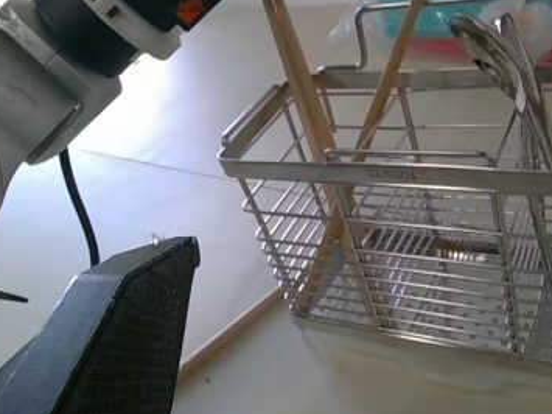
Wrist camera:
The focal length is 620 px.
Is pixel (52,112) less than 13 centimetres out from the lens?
No
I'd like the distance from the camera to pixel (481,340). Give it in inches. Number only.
13.3
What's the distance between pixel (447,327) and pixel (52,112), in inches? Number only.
9.4
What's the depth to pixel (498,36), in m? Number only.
0.222
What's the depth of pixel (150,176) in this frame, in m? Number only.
0.637
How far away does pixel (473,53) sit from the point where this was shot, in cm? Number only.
24.6
